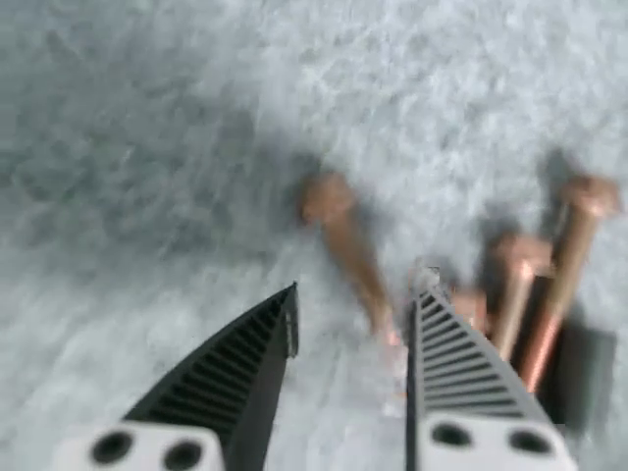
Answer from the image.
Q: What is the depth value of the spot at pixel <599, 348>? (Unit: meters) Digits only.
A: 0.136
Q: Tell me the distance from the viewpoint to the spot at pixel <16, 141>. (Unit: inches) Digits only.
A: 4.8
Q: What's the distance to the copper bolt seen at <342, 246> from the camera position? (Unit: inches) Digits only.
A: 5.1
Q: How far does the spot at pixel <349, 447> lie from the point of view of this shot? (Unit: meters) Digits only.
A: 0.137
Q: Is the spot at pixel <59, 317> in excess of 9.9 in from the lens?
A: no
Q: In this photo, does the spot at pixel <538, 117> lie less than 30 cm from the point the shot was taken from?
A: yes
